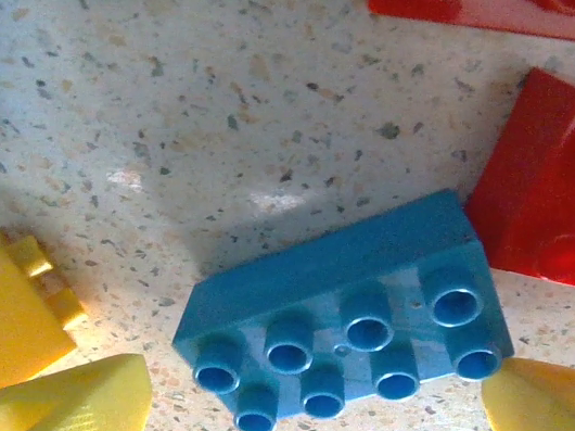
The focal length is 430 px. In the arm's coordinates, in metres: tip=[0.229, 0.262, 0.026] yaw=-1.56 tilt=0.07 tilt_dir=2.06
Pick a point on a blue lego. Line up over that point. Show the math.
Blue lego: pixel (381, 307)
Where the gripper would land: (318, 375)
Gap right in the image ≈ 0.012 m
Gap up in the image ≈ 0.024 m
Image right, in the arm's axes = (cos(yaw), sin(yaw)) = (cos(-1.56), sin(-1.56)) = (0.011, -1.000)
Image up, in the arm's axes = (-sin(yaw), cos(yaw)) = (1.000, 0.011)
Move = gap right × image right + gap up × image up = 0.012 × (0.011, -1.000) + 0.024 × (1.000, 0.011) = (0.024, -0.012) m
Goal = tip + move = (0.229, 0.262) + (0.024, -0.012) = (0.253, 0.250) m
Length of the move = √(0.024² + (-0.012)²) = 0.027 m
Lined up to begin with (within 0.02 m)? 0.027 ≥ 0.02, so no
